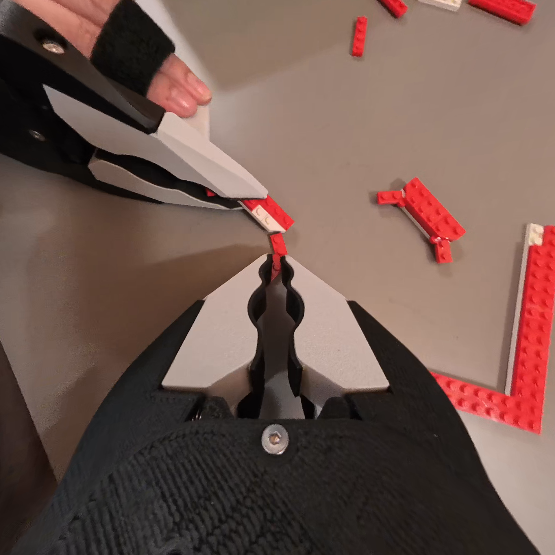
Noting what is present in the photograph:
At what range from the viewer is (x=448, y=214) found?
0.151m

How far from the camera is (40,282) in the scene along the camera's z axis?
15.4cm

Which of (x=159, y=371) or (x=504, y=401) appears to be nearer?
(x=159, y=371)

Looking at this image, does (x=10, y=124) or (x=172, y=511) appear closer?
(x=172, y=511)

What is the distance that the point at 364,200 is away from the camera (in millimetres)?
163

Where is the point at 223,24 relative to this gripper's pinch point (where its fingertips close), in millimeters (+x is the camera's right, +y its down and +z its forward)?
(-42, -187, 31)

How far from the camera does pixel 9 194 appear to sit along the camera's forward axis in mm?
163

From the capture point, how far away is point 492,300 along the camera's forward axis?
152 mm

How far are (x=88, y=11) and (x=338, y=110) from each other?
0.479 ft

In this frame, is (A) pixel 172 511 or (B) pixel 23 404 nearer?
(A) pixel 172 511

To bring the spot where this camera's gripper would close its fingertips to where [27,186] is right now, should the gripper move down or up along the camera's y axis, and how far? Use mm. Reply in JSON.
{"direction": "up", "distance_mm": 51}

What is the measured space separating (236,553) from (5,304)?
8.15 inches

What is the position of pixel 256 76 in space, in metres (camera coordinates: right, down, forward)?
(-0.016, -0.153, 0.177)

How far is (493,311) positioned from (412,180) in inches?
3.96

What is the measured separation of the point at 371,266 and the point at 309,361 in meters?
0.106

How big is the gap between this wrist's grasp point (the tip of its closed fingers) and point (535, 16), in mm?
285

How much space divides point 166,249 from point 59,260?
0.233 ft

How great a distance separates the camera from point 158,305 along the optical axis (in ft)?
0.498

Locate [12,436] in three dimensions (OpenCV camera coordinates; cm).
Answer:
(-15.7, 9.4, 13.8)

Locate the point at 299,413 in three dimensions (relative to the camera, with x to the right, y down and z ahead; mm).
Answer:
(13, 83, 142)

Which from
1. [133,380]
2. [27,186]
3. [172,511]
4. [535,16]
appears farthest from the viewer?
[535,16]

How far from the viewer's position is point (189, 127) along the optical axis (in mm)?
112

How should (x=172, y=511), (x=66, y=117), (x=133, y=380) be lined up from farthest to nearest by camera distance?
(x=66, y=117)
(x=133, y=380)
(x=172, y=511)

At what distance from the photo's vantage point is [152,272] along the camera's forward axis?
6.11 inches

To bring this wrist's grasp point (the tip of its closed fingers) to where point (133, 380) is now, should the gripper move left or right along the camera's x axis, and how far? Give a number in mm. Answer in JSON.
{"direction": "left", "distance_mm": 41}

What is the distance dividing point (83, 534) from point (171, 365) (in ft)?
0.117

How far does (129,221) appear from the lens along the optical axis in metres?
0.160
